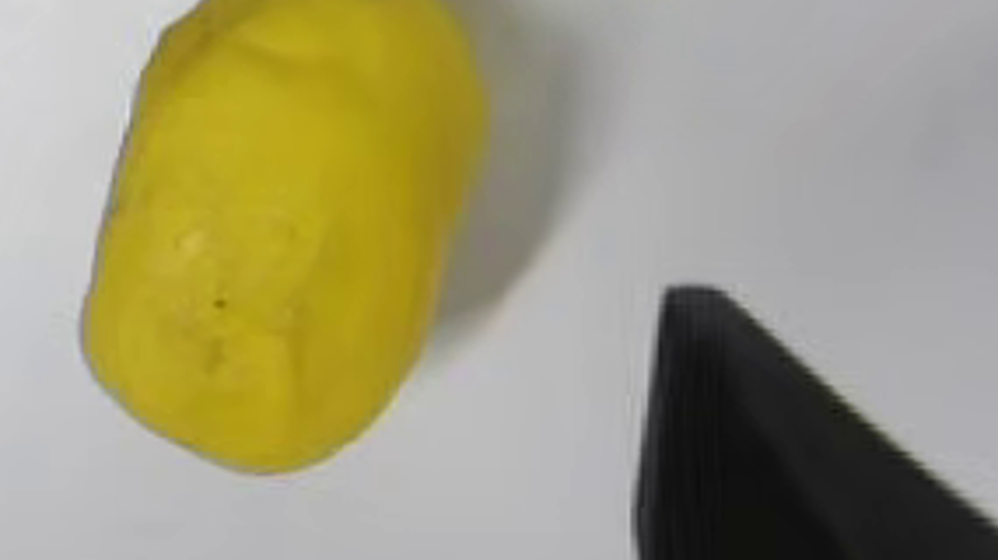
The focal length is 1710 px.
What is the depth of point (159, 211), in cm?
18.5
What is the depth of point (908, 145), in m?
0.210
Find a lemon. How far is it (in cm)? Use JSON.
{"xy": [281, 201], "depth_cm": 18.2}
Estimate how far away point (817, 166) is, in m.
0.213
